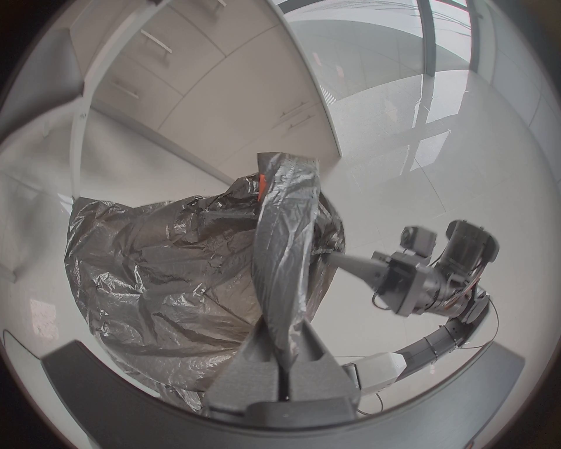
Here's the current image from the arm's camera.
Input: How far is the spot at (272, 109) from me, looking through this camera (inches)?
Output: The depth is 22.4 inches.
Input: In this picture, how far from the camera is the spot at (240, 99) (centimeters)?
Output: I'd say 50.1 centimeters.
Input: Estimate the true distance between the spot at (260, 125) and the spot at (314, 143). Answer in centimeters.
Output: That's roughly 32.3 centimeters.
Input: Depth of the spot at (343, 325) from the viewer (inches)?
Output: Roughly 26.2 inches.
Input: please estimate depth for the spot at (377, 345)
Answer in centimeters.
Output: Depth: 55.5 centimeters.
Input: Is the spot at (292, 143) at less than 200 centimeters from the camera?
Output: Yes
